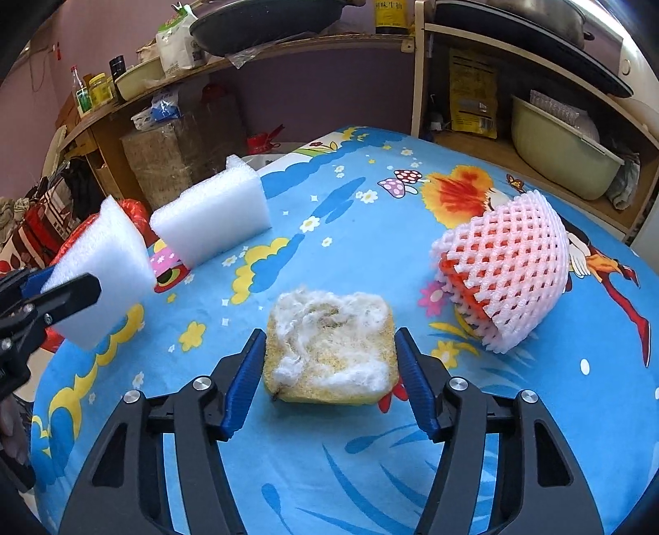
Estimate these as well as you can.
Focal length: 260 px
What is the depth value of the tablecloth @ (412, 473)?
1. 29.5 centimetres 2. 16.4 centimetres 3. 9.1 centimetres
3

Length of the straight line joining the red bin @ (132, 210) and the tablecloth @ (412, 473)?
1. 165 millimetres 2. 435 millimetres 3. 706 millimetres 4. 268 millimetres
2

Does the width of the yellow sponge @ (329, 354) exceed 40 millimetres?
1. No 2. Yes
2

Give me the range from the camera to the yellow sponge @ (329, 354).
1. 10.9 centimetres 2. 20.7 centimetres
1

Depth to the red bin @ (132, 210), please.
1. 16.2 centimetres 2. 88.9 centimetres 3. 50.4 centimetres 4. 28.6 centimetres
4

